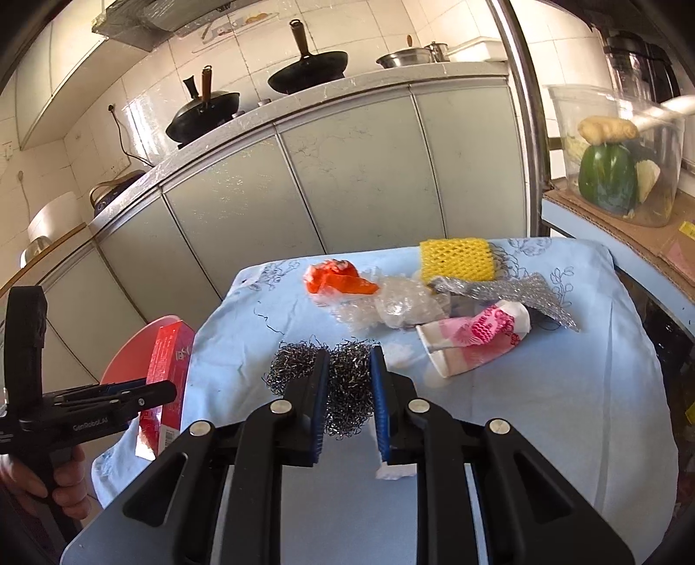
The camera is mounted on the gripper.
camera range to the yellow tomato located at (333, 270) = not in the image
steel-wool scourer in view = yes
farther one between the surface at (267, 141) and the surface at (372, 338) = the surface at (267, 141)
